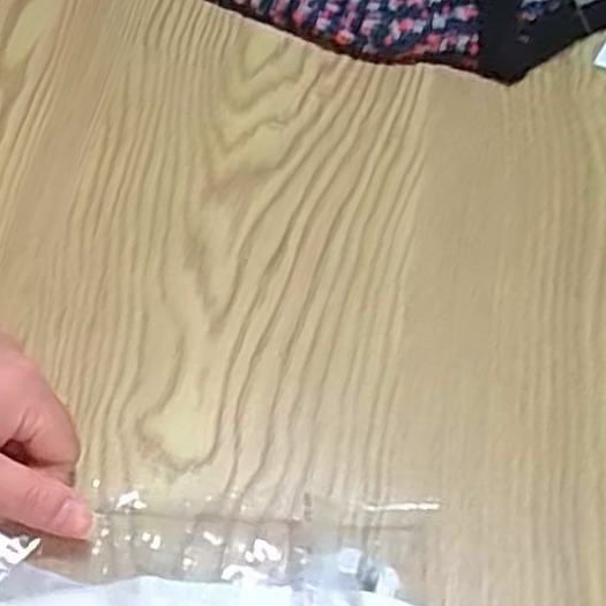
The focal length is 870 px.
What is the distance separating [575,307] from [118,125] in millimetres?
250

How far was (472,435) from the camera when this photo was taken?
39.5 centimetres

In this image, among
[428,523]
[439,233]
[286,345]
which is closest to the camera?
[428,523]

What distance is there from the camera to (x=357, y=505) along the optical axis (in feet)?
1.201

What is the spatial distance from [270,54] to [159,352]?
0.213m

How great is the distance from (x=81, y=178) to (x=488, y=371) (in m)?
0.224

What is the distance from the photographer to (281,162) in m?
0.471

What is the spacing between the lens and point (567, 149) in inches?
19.14

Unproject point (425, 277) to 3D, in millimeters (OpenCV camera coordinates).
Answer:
(56, -13, 438)

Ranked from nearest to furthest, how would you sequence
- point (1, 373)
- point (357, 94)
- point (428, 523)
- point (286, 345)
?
point (1, 373) < point (428, 523) < point (286, 345) < point (357, 94)

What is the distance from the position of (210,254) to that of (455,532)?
0.552 ft

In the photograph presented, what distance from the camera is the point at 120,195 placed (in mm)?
449

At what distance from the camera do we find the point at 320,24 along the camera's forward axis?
1.700 ft

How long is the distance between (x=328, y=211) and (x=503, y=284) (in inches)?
3.53

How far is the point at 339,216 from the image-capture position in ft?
1.480

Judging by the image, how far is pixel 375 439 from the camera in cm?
38.7

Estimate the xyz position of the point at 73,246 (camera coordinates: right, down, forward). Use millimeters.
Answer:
(-116, -29, 424)

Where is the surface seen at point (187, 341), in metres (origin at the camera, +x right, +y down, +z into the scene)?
(-0.055, 0.018, 0.404)

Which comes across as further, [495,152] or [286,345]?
[495,152]

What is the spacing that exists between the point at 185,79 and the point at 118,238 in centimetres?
12.2

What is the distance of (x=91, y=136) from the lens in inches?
18.45

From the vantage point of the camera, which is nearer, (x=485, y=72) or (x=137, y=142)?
(x=137, y=142)

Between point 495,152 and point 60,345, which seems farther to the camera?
point 495,152
